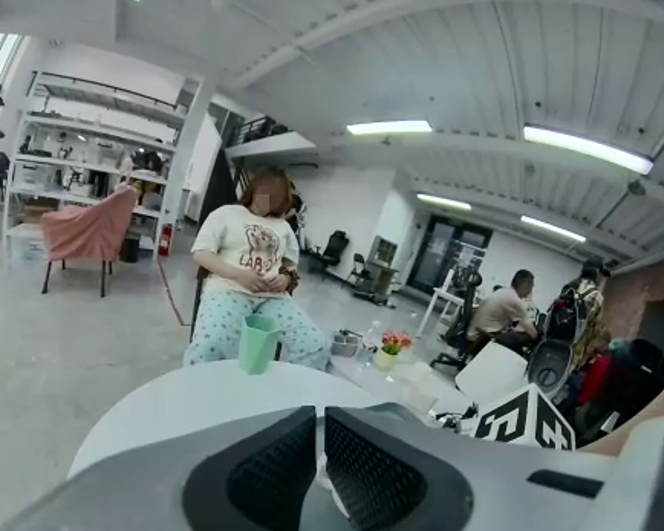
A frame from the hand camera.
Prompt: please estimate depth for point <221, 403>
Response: 269 mm.

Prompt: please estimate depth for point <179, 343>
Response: 1274 mm.

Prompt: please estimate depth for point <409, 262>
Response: 5405 mm.

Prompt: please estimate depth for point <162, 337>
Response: 1255 mm.

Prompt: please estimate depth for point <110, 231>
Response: 1337 mm.

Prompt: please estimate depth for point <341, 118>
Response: 3552 mm.

